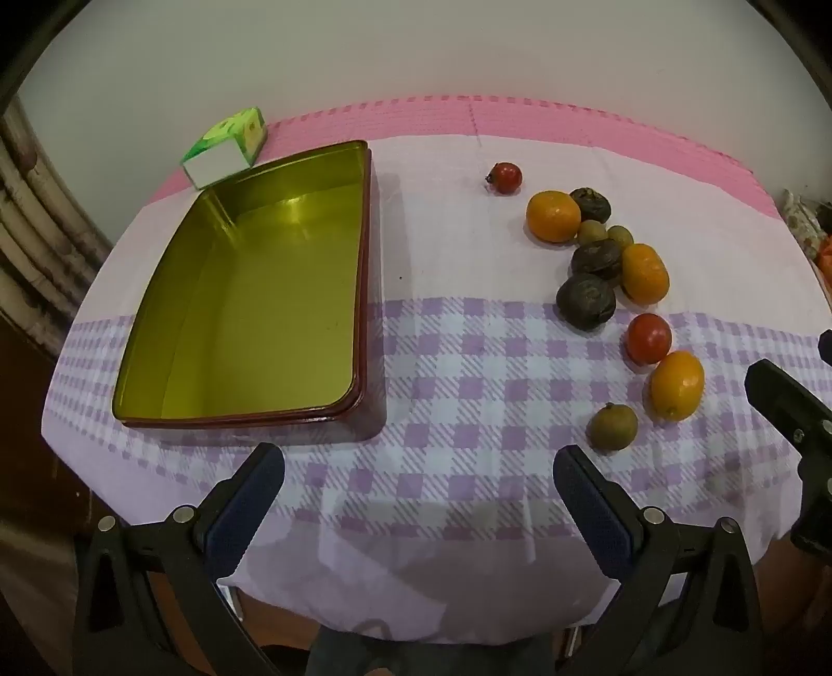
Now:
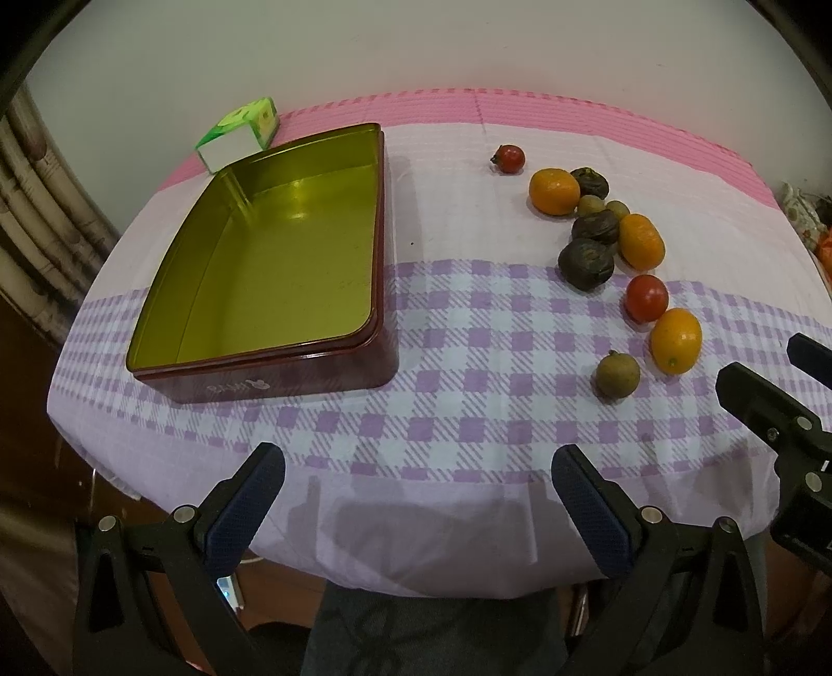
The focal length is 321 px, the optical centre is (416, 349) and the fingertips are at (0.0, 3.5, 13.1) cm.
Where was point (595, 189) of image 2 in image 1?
[596, 212]
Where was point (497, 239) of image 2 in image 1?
[491, 273]
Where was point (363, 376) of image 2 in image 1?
[349, 431]
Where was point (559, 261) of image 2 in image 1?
[557, 298]
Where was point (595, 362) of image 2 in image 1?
[592, 411]
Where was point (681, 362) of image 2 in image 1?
[681, 411]
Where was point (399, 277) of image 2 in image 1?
[387, 318]
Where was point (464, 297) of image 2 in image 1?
[455, 342]
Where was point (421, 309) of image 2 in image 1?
[410, 355]
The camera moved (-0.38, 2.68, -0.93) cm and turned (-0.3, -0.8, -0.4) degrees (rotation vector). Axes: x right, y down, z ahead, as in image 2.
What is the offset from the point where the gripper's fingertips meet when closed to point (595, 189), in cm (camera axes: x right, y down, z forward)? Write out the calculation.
Same point in image 1: (596, 212)
Lens distortion: too large to triangulate
Estimated depth ≈ 21.5 cm
Right of the camera ≈ 15.0 cm
Down from the camera ≈ -13.5 cm
From the fingertips = (right, down, depth) − fingertips = (15.0, -13.5, 21.5) − (0.0, 3.5, 13.1) = (15.0, -17.0, 8.4) cm
Between the fingers? no
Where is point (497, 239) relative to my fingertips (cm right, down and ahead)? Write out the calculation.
Same point in image 1: (491, 273)
Lens distortion: too large to triangulate
Estimated depth ≈ 21.4 cm
Right of the camera ≈ 5.7 cm
Down from the camera ≈ -7.8 cm
From the fingertips = (right, down, depth) − fingertips = (5.7, -7.8, 21.4) − (0.0, 3.5, 13.1) = (5.7, -11.3, 8.3) cm
Between the fingers? no
